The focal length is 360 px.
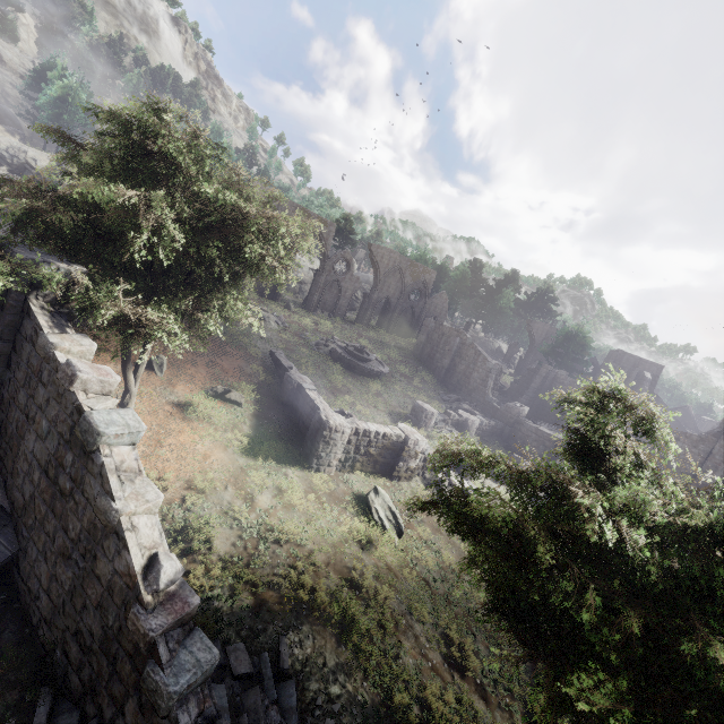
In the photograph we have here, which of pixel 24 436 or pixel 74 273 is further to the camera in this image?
pixel 74 273

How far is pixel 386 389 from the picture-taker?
2911 centimetres

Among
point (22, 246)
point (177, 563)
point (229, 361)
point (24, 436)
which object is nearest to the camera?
point (177, 563)

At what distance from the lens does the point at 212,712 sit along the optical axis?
5.82 metres

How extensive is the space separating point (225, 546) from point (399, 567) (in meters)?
6.47

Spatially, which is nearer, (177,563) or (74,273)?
(177,563)

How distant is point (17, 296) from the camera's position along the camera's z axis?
809 centimetres

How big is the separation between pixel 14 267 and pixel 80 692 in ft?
27.1

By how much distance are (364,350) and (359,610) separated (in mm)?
22094

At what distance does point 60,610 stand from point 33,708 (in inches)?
61.8

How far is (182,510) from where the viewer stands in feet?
36.8

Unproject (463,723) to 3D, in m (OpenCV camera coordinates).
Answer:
(2.64, 9.41, 9.42)

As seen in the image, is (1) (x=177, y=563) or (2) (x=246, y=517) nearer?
(1) (x=177, y=563)

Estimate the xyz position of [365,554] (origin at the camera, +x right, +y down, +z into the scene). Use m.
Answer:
(0.14, 7.03, 13.20)

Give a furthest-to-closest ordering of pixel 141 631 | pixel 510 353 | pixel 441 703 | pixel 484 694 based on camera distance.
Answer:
pixel 510 353
pixel 484 694
pixel 441 703
pixel 141 631

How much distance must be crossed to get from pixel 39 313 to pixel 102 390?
2.54m

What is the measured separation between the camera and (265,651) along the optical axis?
8.88m

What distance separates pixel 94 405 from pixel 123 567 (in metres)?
2.98

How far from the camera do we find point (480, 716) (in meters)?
9.87

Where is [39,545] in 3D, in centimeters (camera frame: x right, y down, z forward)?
(-650, 370, 728)

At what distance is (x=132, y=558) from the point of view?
19.5ft

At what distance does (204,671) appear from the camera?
5742 millimetres

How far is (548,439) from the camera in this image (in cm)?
2795
